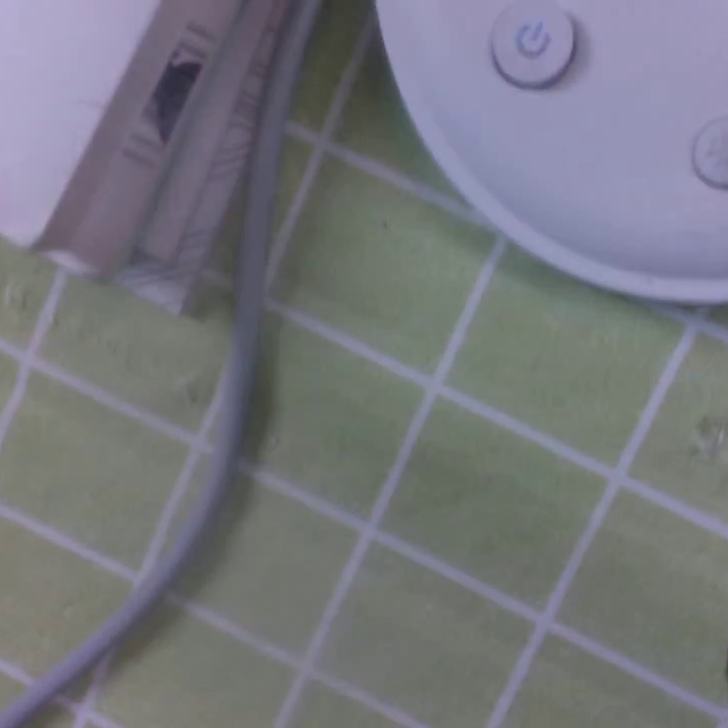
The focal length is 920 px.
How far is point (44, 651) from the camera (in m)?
0.241
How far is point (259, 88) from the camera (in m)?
0.212
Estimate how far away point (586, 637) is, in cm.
22.2
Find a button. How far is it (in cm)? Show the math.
Position in the image: (532, 36)
Edges: (491, 44), (574, 44)
Apparent size = 574 - 491 = 83 px
Real size: about 1.6 cm
Distance from the camera = focal length * real size / apparent size = 920 * 1.6 / 83 = 17.7 cm
